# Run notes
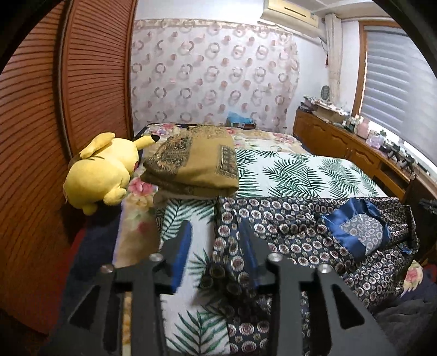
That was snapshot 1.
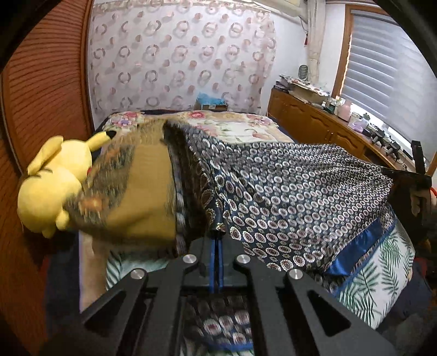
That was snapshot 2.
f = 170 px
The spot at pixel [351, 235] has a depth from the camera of 21.1 centimeters.
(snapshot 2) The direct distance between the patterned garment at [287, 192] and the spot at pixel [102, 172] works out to 30.3 centimeters.
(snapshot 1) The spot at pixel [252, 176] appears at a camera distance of 37.2 centimeters.
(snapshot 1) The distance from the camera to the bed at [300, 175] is 39.5 centimeters.
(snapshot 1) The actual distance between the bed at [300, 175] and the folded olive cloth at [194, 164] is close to 27.8 centimeters.
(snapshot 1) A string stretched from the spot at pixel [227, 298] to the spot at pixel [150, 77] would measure 217.6 centimeters.
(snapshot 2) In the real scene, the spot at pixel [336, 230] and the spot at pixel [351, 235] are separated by 3.5 centimeters, point to point.
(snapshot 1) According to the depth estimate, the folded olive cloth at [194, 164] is 28.3 centimeters from the camera.
